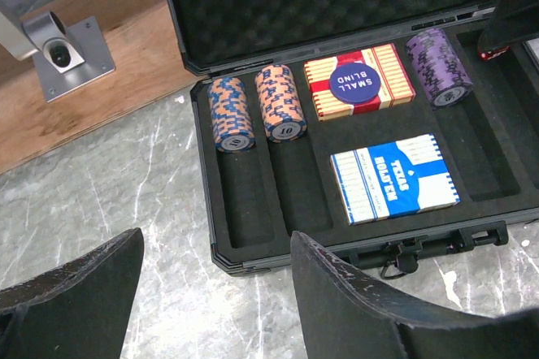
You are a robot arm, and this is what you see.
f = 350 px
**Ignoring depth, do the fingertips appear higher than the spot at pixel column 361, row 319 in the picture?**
Yes

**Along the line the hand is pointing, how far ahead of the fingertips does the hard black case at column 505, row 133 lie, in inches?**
6.2 inches

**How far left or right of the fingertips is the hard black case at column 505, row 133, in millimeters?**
Right by 247 millimeters

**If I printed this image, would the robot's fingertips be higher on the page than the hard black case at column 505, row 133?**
No

